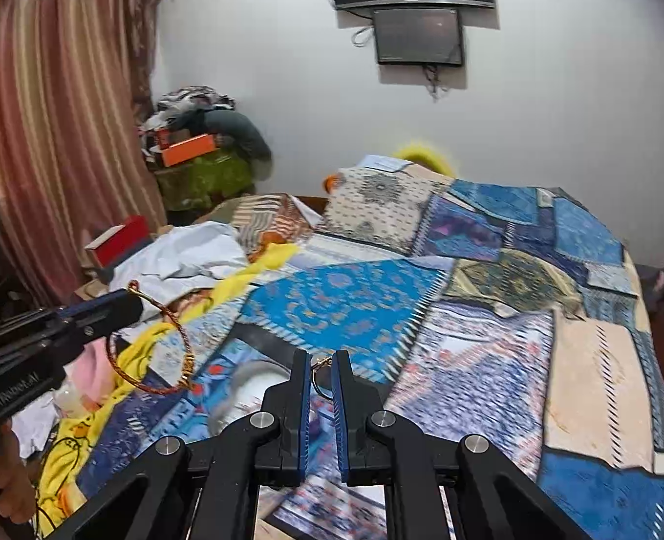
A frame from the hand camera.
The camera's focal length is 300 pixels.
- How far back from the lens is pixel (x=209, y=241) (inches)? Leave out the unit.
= 37.1
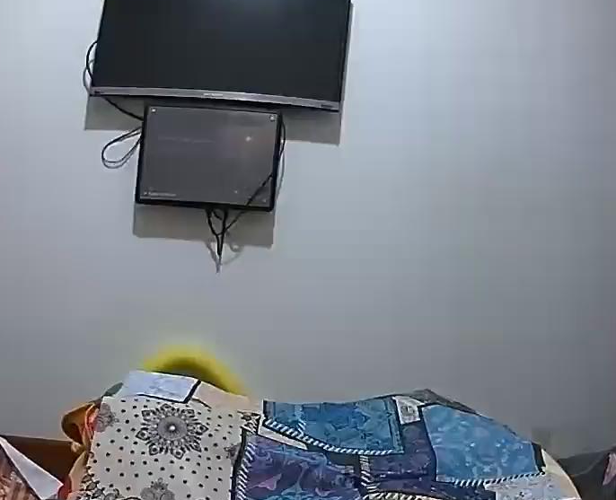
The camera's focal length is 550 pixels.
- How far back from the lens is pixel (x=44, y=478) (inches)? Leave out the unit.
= 37.7
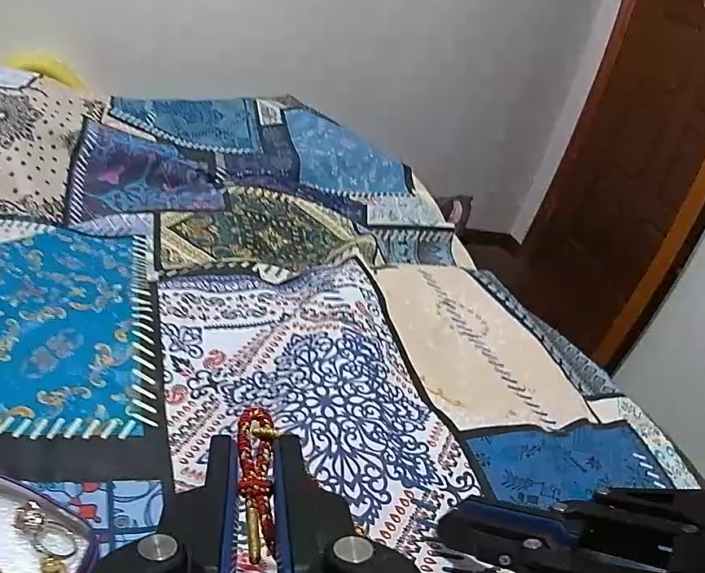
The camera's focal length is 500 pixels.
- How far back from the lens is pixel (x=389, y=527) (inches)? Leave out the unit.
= 8.2
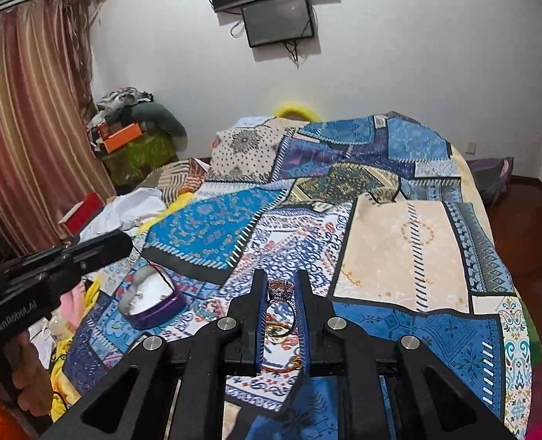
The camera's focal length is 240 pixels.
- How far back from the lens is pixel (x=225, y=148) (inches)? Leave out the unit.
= 28.6
